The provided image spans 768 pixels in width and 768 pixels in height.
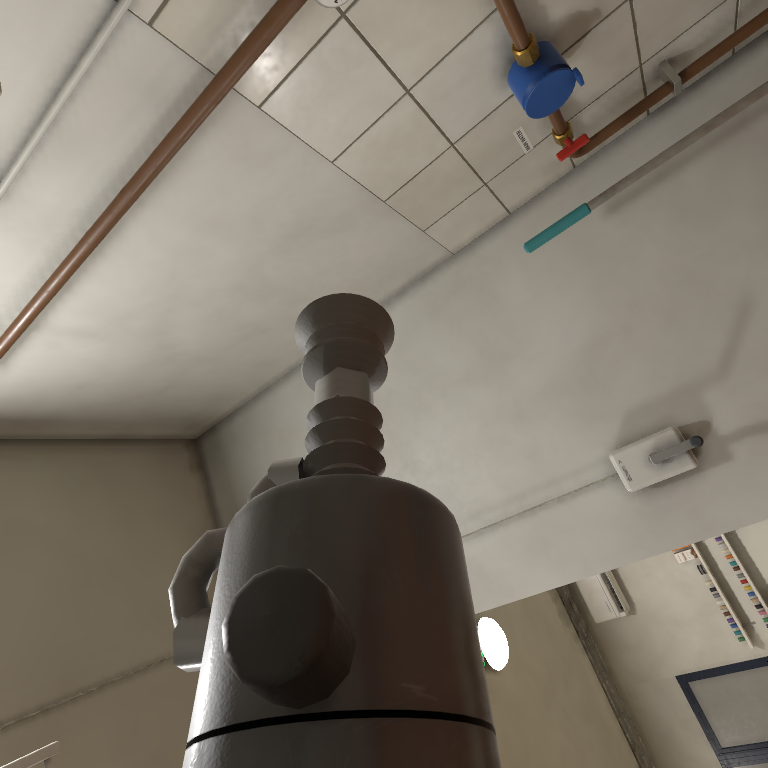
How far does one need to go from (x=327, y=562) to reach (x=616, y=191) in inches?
50.04

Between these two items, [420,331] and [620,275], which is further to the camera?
[420,331]

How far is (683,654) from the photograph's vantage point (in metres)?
3.956

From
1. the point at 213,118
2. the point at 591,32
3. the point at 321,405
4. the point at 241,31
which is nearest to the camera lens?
the point at 321,405

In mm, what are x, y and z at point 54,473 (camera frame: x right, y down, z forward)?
(-1056, 287, 1581)

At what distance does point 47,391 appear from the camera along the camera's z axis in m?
1.373

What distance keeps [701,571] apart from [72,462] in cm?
434.8

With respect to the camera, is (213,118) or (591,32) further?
(591,32)

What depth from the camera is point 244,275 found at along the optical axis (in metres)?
1.236

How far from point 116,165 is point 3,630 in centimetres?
123.7

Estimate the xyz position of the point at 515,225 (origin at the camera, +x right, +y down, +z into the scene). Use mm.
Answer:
(377, -455, 1416)

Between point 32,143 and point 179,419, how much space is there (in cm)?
124.5

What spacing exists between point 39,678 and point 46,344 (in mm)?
884

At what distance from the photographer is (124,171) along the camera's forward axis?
33.83 inches

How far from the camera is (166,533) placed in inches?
70.10

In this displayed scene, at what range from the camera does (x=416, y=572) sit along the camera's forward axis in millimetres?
64

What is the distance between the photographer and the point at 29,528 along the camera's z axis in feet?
4.763

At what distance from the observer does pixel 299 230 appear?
1162 mm

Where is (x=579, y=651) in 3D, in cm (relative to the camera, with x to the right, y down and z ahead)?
(165.6, 226.6, 417.9)

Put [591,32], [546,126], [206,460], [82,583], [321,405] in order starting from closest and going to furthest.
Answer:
[321,405] < [591,32] < [546,126] < [82,583] < [206,460]

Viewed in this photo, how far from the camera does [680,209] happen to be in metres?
1.195

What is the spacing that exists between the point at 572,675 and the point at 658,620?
88.6 cm

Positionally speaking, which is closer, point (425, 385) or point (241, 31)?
point (241, 31)
